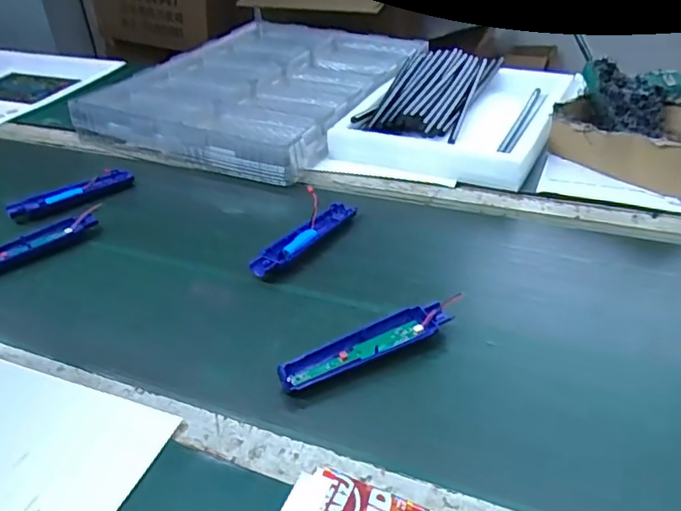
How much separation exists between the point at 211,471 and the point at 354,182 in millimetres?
476

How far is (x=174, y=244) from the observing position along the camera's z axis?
2.418 feet

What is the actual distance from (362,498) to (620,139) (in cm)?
57.4

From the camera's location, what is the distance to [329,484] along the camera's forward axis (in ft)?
1.34

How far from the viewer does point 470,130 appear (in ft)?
2.87

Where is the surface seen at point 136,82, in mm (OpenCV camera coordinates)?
(-386, -327, 1100)

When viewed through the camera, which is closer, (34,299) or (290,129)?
(34,299)

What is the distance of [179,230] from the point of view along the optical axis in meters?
0.77

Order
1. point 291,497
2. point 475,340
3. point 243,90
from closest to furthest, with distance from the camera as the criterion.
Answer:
point 291,497 < point 475,340 < point 243,90

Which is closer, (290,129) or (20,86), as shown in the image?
(290,129)

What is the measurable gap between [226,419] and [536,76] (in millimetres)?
825

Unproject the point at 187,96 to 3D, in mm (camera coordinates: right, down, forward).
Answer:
(-266, -278, 1014)

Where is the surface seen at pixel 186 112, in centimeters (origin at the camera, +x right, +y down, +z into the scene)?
(-25.2, -23.4, 94.9)

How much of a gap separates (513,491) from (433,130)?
523 millimetres

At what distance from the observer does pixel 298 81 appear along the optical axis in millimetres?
1122

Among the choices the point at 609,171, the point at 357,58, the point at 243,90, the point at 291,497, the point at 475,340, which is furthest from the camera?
the point at 357,58

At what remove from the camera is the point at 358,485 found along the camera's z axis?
0.41 m

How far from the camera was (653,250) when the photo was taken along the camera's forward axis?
0.66 meters

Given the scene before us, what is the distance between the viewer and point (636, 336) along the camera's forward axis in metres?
0.61

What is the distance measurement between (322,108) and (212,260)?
0.37 m

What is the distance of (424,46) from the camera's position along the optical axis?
1.19 metres

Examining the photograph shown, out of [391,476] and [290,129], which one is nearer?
[391,476]

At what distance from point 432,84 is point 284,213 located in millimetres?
361
